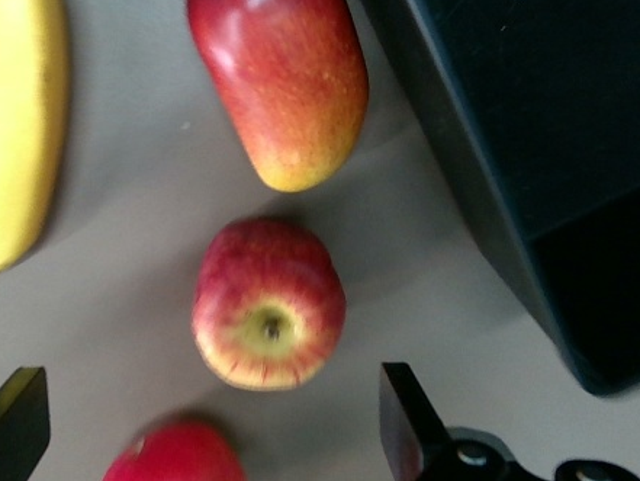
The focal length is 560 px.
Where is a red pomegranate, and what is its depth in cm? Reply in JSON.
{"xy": [174, 467], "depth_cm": 26.6}
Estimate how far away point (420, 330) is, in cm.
29.9
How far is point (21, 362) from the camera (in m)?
0.295
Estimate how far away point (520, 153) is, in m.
0.276
